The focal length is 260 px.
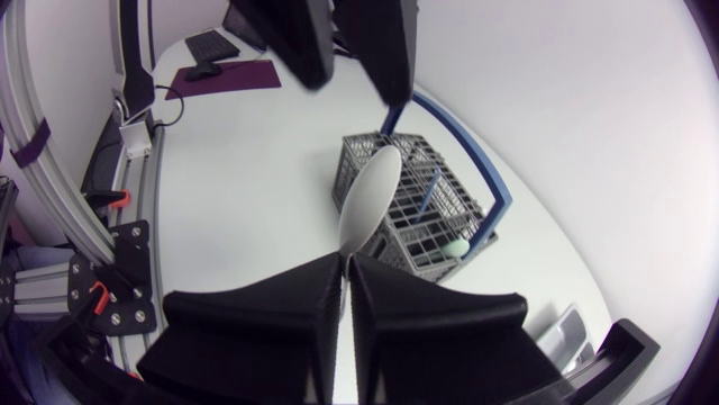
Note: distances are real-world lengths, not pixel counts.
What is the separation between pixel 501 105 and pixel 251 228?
761mm

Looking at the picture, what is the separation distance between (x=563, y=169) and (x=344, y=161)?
623 millimetres

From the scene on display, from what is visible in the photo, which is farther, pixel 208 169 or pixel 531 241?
pixel 531 241

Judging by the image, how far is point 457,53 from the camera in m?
0.746

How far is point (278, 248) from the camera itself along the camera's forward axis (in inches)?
13.81

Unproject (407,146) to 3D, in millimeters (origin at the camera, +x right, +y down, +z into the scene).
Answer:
(93, -69, 401)

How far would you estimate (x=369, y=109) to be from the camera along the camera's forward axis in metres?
0.690

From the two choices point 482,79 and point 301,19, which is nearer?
point 301,19

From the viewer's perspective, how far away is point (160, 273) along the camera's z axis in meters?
0.268

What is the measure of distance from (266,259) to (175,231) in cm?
15.4

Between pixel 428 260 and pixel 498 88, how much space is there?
67.8 centimetres

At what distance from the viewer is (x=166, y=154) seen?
41.8 centimetres

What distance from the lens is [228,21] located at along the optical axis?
1053mm

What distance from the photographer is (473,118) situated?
77.2 cm

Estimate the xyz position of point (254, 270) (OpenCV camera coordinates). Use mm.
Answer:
(-129, 110, 319)

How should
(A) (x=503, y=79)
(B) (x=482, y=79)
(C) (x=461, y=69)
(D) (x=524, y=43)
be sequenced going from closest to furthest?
(D) (x=524, y=43) < (A) (x=503, y=79) < (B) (x=482, y=79) < (C) (x=461, y=69)

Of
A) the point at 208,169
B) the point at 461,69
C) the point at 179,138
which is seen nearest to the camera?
the point at 208,169

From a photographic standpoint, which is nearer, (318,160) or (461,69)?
(318,160)

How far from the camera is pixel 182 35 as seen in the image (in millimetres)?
1826

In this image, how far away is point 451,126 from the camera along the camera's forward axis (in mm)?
261

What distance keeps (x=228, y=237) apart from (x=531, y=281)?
563 mm

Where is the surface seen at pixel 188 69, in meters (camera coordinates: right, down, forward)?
(-0.559, -0.418, 0.687)

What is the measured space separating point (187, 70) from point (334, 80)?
521mm
